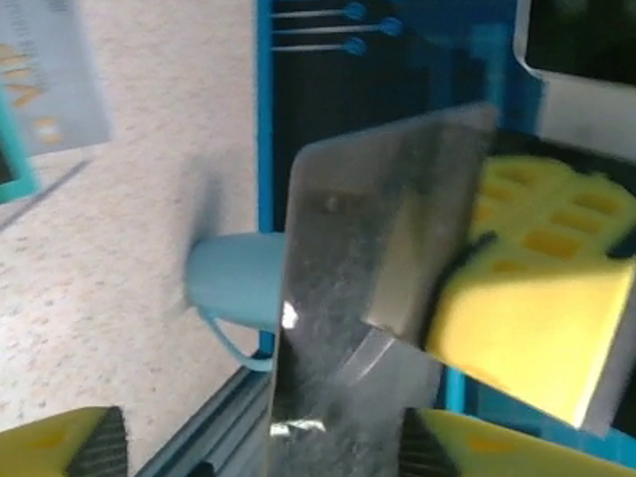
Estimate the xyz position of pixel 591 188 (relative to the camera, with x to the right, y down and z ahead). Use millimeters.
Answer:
(62, -12, 149)

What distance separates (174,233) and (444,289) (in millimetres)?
393

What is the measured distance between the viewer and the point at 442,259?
11.3 cm

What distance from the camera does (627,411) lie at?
0.17m

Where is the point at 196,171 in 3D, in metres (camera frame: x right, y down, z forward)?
(-0.102, -0.057, 0.518)

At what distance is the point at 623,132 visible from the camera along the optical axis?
17.8cm

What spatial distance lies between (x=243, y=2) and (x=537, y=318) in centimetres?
54.6

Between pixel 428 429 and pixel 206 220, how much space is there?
0.47 meters

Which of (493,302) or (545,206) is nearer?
(493,302)

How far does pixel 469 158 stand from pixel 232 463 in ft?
1.94

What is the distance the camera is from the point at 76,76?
0.24m

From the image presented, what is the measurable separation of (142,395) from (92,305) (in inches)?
3.96

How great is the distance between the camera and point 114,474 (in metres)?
0.09

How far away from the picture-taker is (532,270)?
12.0cm

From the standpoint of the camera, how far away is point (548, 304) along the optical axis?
0.391ft

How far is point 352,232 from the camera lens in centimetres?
8.7

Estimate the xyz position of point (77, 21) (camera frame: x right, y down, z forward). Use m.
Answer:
(-0.092, -0.083, 0.227)

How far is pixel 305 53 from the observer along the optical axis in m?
0.69

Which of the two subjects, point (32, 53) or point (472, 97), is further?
point (472, 97)

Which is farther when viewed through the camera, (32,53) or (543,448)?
(32,53)

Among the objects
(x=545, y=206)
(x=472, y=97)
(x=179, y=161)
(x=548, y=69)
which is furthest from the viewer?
(x=472, y=97)

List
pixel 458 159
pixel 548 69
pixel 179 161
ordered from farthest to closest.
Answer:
pixel 179 161 > pixel 548 69 > pixel 458 159

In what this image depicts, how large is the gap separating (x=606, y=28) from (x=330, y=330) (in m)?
0.12
